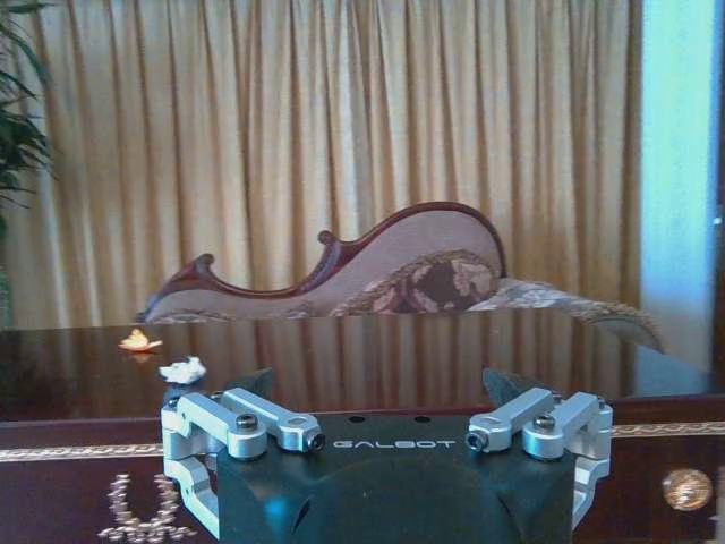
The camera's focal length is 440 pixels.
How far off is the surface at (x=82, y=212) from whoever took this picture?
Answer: 99.6 inches
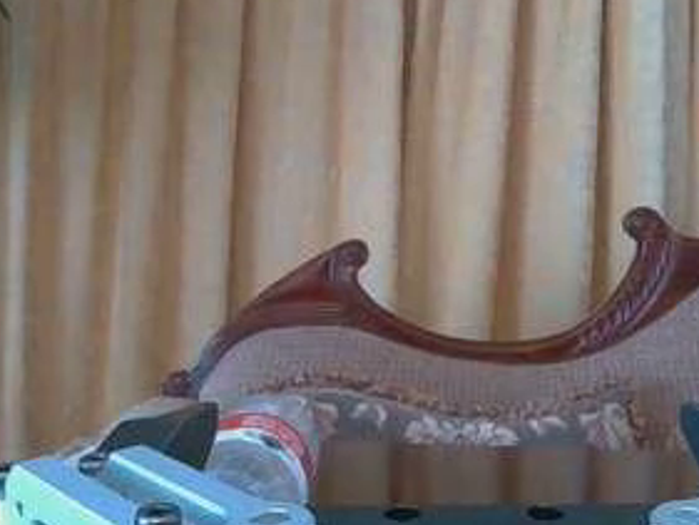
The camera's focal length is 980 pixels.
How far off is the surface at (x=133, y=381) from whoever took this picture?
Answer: 96.6 inches
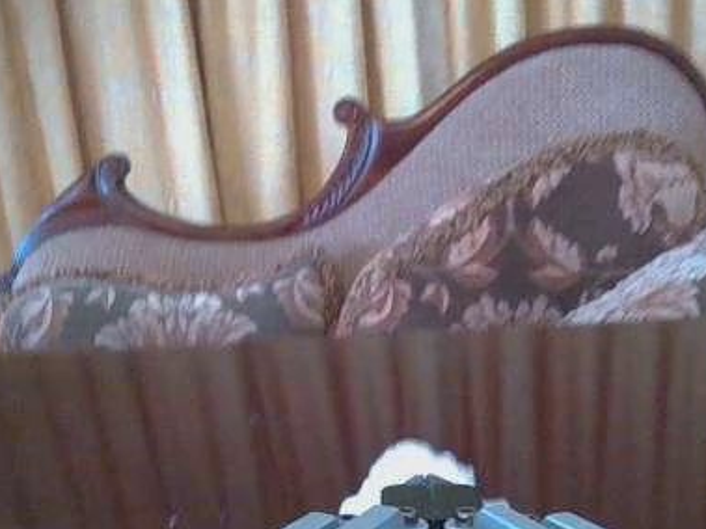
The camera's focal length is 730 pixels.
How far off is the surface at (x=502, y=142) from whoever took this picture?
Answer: 61.3 inches
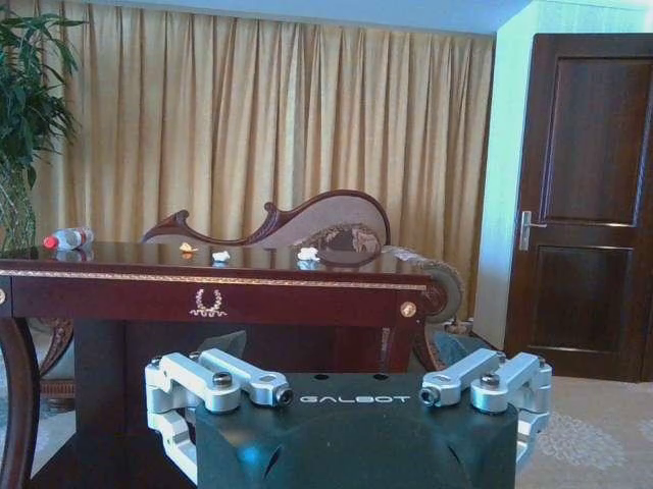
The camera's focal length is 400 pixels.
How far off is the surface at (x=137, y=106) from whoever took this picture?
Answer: 118.0 inches
